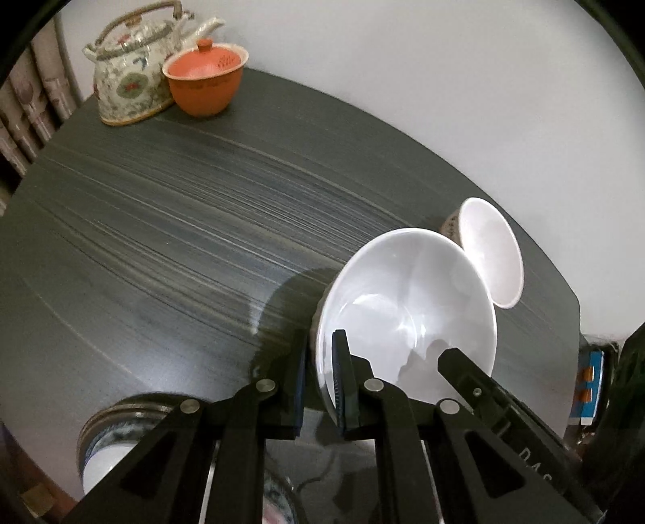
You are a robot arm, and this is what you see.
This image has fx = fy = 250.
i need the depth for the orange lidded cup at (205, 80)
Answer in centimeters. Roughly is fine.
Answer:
Its depth is about 16 cm.
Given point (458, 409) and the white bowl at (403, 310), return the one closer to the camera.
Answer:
Point (458, 409) is closer to the camera.
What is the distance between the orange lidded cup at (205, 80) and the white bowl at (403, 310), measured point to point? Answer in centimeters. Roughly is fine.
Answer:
I'd say 25 cm.
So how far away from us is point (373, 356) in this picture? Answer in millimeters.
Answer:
Somewhere near 150 mm.
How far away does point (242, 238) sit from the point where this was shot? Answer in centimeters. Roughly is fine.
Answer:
About 19 cm from the camera.
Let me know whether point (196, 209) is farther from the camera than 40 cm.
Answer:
no
